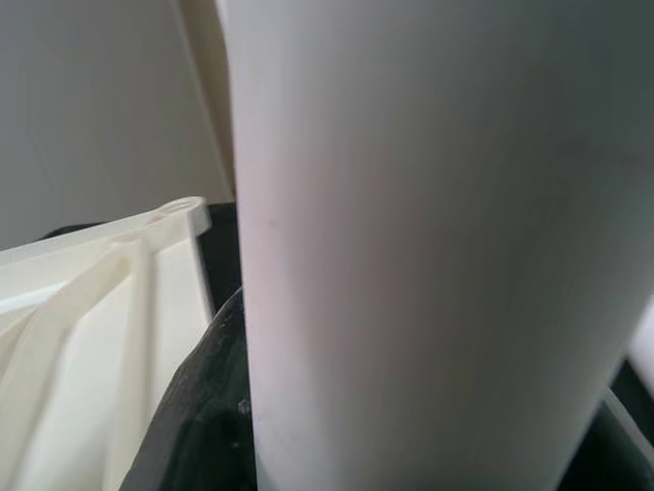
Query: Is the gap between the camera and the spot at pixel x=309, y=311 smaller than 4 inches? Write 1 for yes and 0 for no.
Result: 1
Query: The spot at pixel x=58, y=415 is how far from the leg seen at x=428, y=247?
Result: The distance separating the leg seen at x=428, y=247 and the spot at pixel x=58, y=415 is roughly 13 inches.
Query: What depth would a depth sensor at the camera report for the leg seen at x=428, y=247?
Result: The image puts the leg seen at x=428, y=247 at a depth of 2 inches.
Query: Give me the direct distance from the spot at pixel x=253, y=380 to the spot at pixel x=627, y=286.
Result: distance from the spot at pixel x=253, y=380 to the spot at pixel x=627, y=286 is roughly 2 inches
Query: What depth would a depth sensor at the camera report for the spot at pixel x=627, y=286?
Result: The camera sees the spot at pixel x=627, y=286 at a depth of 2 inches.
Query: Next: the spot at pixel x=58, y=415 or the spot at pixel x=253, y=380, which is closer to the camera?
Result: Between the spot at pixel x=58, y=415 and the spot at pixel x=253, y=380, the lens is nearest to the spot at pixel x=253, y=380.
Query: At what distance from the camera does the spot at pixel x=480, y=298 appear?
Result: In this image, the depth of the spot at pixel x=480, y=298 is roughly 2 inches.
